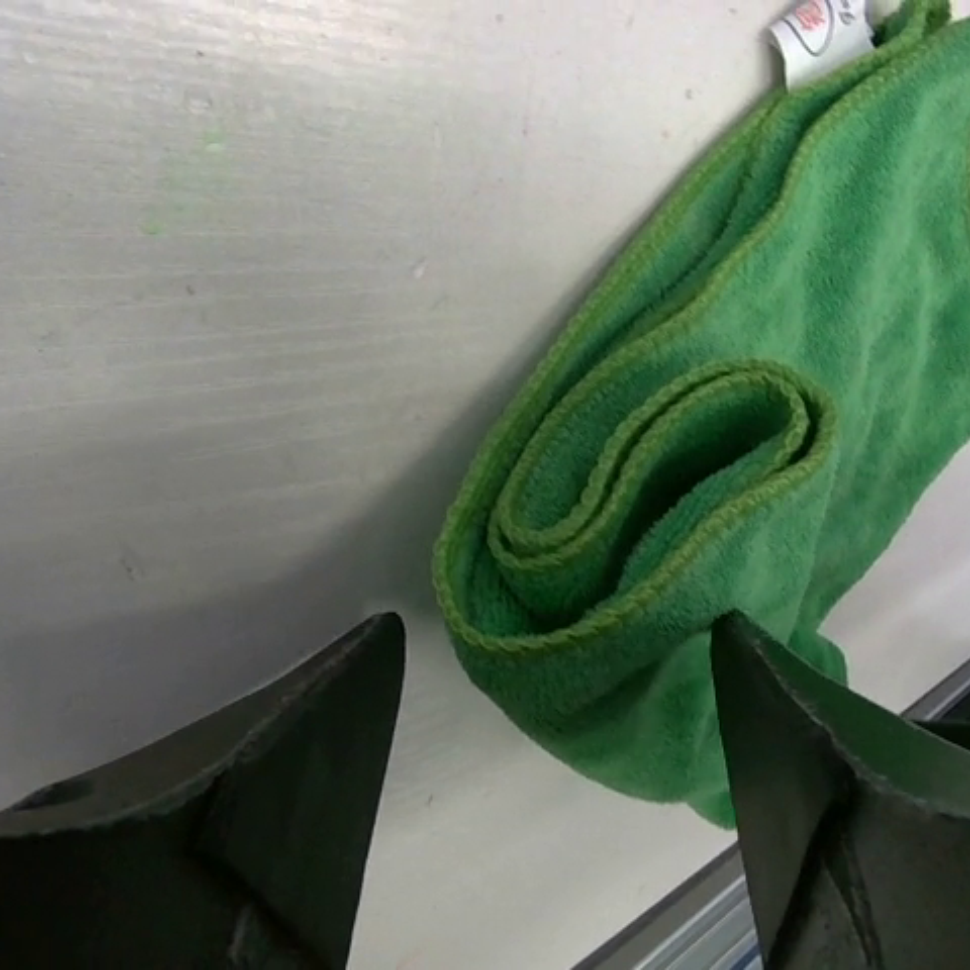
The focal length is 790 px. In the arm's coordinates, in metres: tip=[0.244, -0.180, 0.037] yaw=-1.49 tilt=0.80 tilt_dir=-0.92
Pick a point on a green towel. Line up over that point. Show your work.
Green towel: at (752, 425)
Spot straight below the gripper: (559, 621)
Offset right in the image ≈ 0.043 m
Offset up in the image ≈ 0.032 m
Image right, in the arm's axes = (cos(yaw), sin(yaw)) = (cos(-1.49), sin(-1.49)) = (0.081, -0.997)
Image up, in the arm's axes = (-sin(yaw), cos(yaw)) = (0.997, 0.081)
Move = offset right * image right + offset up * image up = 0.043 * (0.081, -0.997) + 0.032 * (0.997, 0.081) = (0.035, -0.040) m
Target = tip + move = (0.244, -0.180) + (0.035, -0.040) = (0.279, -0.220) m
Distance to move = sqrt(0.035^2 + (-0.040)^2) = 0.053 m
Lined up before moving (within 0.02 m)? 0.053 >= 0.02, so no
